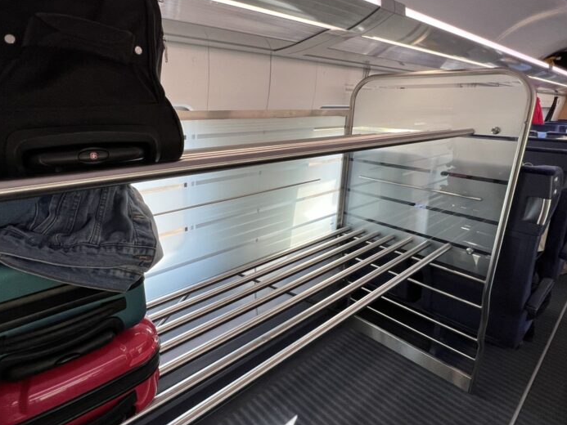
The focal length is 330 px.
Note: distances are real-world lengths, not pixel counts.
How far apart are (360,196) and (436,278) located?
0.78m

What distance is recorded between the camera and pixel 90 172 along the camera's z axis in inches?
22.1

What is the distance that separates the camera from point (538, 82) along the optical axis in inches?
240

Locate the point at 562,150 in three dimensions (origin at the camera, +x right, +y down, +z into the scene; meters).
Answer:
(1.89, -0.44, 2.51)

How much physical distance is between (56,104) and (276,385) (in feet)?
6.54

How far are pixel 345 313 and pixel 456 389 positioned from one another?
1.03 metres

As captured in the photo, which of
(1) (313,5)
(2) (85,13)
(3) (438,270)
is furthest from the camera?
(3) (438,270)

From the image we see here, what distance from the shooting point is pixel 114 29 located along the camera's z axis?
617 millimetres

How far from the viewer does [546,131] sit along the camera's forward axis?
5.12 meters

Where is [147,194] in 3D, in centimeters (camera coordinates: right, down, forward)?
(-86, -12, 195)

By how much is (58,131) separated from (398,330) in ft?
8.84

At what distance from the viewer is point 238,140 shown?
2.36 m

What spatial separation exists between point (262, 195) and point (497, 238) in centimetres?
154

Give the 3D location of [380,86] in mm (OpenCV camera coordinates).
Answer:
(655, -896, 2368)

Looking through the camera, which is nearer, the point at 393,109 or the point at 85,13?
the point at 85,13

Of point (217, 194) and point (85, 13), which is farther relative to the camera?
point (217, 194)

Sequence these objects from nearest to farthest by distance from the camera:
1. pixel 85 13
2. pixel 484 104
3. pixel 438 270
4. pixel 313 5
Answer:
pixel 85 13 < pixel 313 5 < pixel 484 104 < pixel 438 270

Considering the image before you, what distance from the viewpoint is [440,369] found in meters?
2.30

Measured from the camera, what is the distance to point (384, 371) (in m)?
2.28

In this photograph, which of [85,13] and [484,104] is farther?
[484,104]

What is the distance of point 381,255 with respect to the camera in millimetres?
2170

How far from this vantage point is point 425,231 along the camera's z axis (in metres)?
2.46

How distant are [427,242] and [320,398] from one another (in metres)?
1.24
